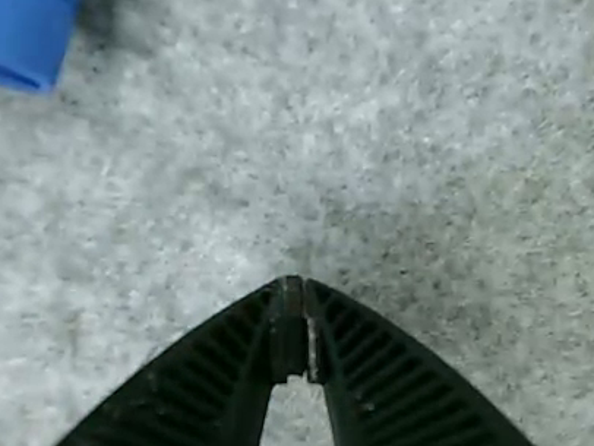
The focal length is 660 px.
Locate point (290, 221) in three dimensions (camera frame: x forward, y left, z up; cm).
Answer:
(14.2, 0.1, 0.0)

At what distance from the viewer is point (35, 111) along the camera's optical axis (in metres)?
0.132

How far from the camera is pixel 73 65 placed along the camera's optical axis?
0.132 metres

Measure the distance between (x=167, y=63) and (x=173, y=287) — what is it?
1.83 inches

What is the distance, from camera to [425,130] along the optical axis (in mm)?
137

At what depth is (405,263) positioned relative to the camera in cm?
14.5

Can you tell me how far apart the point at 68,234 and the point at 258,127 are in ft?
0.147

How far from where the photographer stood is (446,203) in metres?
0.141

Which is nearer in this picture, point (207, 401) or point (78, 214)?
point (207, 401)

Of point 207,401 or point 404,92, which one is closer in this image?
point 207,401

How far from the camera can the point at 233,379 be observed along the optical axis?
0.105 m

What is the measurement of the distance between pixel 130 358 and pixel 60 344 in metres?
0.015

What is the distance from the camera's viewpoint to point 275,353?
117 millimetres

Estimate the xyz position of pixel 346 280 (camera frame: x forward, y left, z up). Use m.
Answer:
(0.146, -0.011, -0.012)

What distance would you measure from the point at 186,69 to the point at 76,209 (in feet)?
0.121

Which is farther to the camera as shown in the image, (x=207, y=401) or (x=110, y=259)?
(x=110, y=259)

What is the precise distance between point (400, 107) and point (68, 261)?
0.076 meters

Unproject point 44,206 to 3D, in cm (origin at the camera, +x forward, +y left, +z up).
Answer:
(13.8, 5.1, 0.3)

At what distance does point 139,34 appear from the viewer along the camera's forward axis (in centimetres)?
13.0

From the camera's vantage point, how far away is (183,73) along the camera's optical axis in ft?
0.435
